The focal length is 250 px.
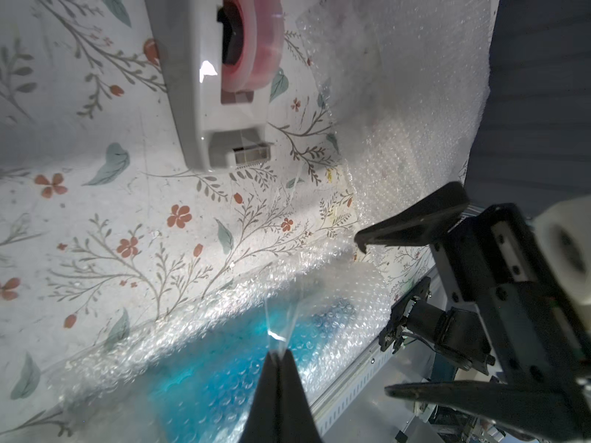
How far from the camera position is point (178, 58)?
0.12 metres

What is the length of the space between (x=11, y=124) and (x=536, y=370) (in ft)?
0.92

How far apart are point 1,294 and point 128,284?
0.06 meters

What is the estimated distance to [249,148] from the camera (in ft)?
0.49

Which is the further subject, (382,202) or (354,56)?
(382,202)

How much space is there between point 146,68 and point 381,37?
0.817 ft

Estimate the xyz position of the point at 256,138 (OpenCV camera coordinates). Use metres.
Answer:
(-0.026, -0.051, 0.163)

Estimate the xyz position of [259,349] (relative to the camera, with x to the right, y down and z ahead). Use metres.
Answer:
(-0.030, 0.098, 0.202)

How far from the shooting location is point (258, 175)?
207 millimetres

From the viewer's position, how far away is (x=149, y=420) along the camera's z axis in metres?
0.15

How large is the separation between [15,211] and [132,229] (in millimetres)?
52

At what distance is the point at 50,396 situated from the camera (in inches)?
5.42

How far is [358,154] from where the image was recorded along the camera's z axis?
0.30 metres

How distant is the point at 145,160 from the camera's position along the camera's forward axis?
0.15 meters

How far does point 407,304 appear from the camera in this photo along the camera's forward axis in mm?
513

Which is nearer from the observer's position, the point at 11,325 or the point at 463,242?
the point at 11,325

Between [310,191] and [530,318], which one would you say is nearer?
[530,318]
